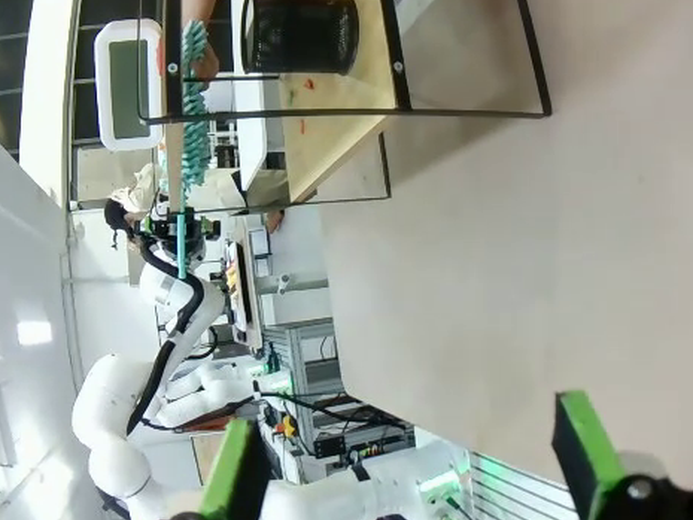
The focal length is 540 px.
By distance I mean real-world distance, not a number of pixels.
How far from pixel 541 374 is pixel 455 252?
0.207 m

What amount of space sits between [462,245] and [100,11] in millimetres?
6035

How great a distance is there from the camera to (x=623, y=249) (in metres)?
0.403

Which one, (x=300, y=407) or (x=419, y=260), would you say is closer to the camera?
(x=419, y=260)

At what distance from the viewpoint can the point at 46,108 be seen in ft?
16.182

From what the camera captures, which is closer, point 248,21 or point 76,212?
point 248,21

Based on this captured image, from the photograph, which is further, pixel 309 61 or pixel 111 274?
pixel 111 274

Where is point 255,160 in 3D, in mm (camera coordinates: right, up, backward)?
(-369, 399, -2116)

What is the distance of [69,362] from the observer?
5.188m

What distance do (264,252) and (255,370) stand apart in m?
2.581

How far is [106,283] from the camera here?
566.4 cm

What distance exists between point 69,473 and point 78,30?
4600 millimetres

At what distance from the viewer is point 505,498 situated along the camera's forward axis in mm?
847

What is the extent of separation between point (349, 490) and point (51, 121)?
17.825ft

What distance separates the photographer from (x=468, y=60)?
58.8 centimetres

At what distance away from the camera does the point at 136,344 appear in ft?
18.874

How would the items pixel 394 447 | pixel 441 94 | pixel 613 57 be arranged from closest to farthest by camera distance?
pixel 613 57, pixel 441 94, pixel 394 447

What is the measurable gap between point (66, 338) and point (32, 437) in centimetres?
171.7

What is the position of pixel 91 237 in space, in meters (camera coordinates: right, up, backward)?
(-2.886, 0.241, -5.603)

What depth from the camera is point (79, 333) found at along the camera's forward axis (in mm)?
5550

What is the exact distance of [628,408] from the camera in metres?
0.408

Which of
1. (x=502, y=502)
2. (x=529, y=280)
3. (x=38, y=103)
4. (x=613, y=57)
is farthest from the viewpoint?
(x=38, y=103)

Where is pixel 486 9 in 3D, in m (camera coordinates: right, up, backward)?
(0.152, 0.279, -0.537)
